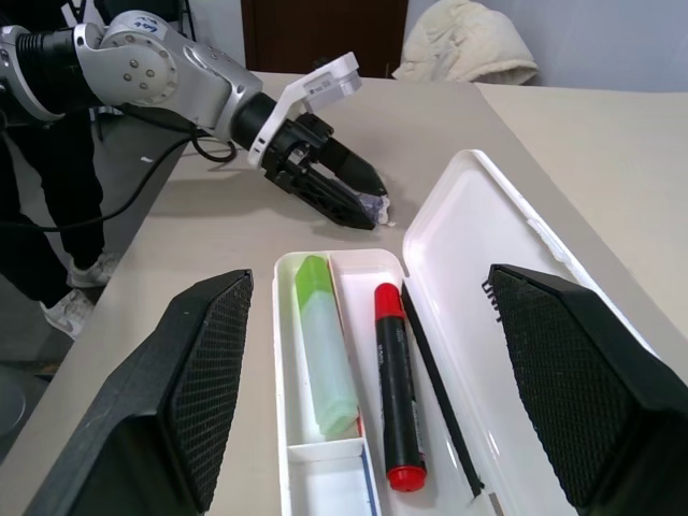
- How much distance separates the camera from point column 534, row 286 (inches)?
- Close to 3 in.
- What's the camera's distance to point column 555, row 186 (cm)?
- The camera is 44 cm from point column 555, row 186.
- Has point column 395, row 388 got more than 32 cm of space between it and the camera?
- nope
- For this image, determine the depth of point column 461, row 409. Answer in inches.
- About 9 in from the camera.
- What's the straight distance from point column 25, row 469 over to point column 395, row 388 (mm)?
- It's about 176 mm.
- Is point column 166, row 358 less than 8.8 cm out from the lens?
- yep
